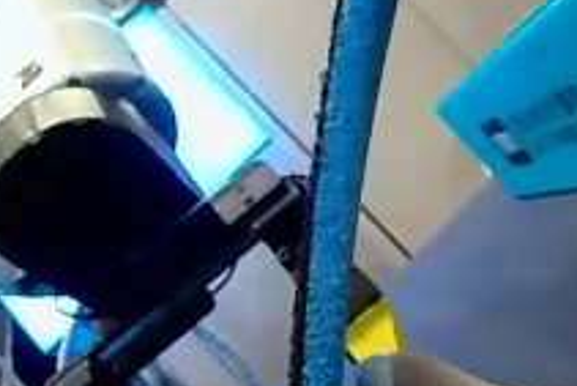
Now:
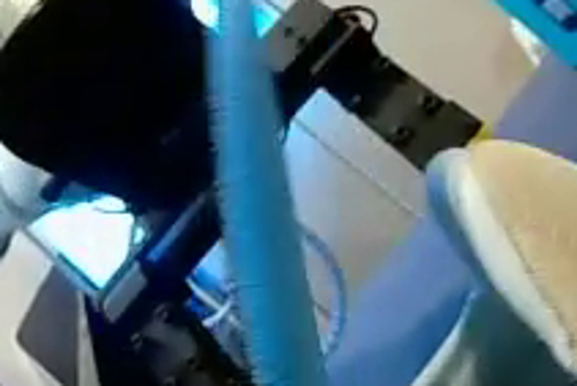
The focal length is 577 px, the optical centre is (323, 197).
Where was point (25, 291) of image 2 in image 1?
out of view
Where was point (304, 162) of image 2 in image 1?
hidden
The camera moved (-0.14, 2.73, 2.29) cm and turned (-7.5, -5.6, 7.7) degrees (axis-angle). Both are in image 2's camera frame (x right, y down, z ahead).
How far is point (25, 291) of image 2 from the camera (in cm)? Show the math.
Same point in image 1: out of view, so can't triangulate
Estimated depth ≈ 242.0 cm
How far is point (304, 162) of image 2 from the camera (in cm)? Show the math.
Same point in image 1: hidden, so can't triangulate
Estimated depth ≈ 206.2 cm
